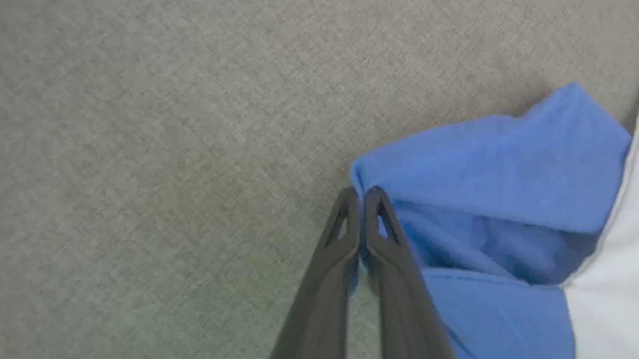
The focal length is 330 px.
Question: Depth to the point at 419,99, please. Report lengths in millimeters. Just the number.
Answer: 155

Question: Answer this for the image: the point at 86,192 closer to the camera than the point at 415,101?
Answer: yes

Question: From the point at 8,254, how far is the point at 165,54 (millimeters)? Just the number.
Answer: 91

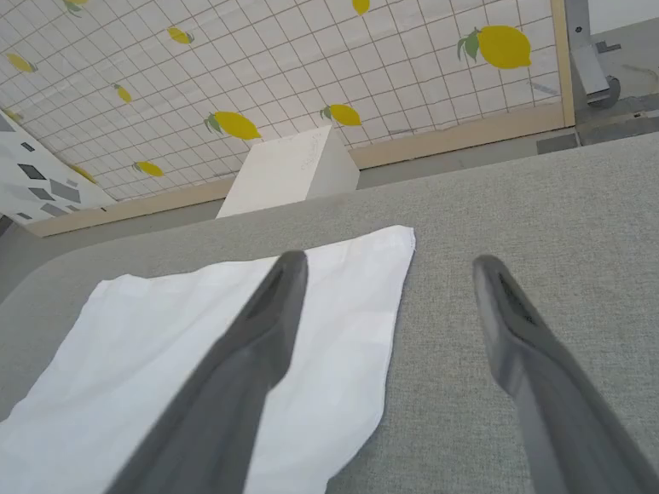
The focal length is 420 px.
Question: Depth to the point at 557,435, please. Report lengths in millimeters. Just the number.
Answer: 63

Question: Answer this for the image: the point at 429,404 closer to the camera than the point at 433,180?
Answer: yes

Question: From the point at 429,404, how far is the point at 557,435 (millimeters)? Just the number.
Answer: 165

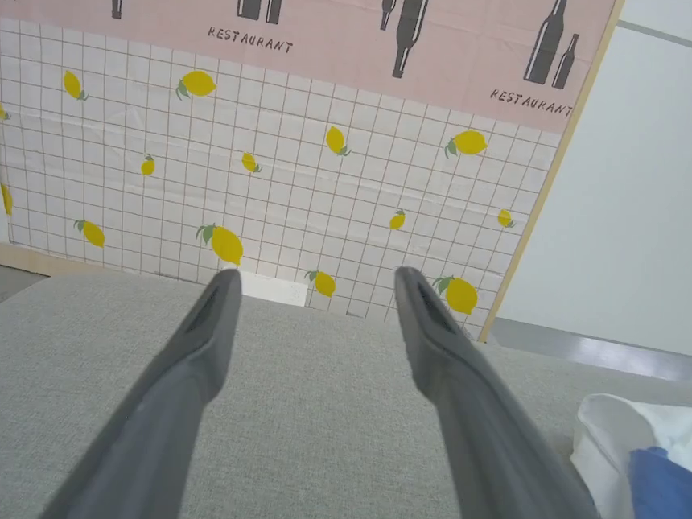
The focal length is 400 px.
Question: Depth to the point at 43,177, please. Report lengths in millimeters. Just the number.
Answer: 887

Question: Answer this for the image: the point at 297,171 closer to the camera than the point at 615,114?
Answer: yes

Question: From the point at 294,292, how far is the point at 297,171 (millimeters)? Just the number.
Answer: 289

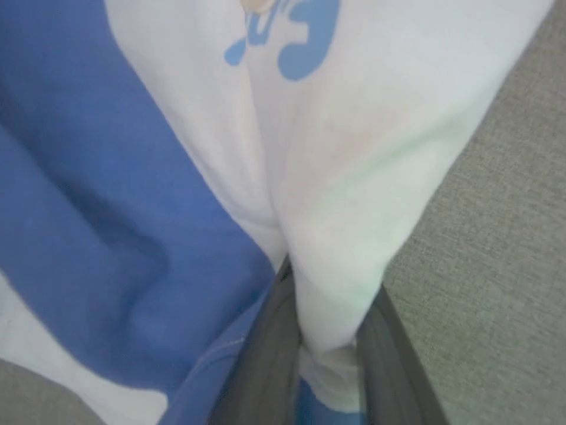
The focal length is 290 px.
Question: Depth to the point at 531,241, please. Report lengths in millimeters. Just the number.
Answer: 95

Question: From the point at 490,300, how far is the point at 431,242 (millimeters)? Just the number.
Answer: 30

